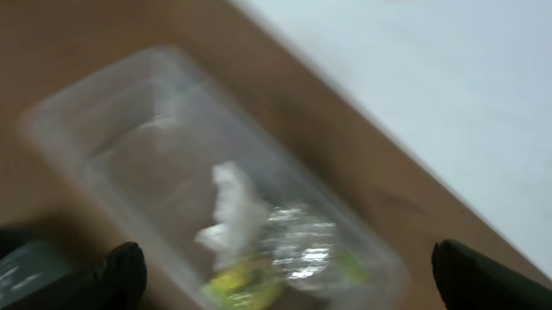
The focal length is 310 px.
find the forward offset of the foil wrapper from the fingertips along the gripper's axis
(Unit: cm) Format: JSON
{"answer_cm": 16.0}
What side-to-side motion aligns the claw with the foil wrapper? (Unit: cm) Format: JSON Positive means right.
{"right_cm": 1.1}
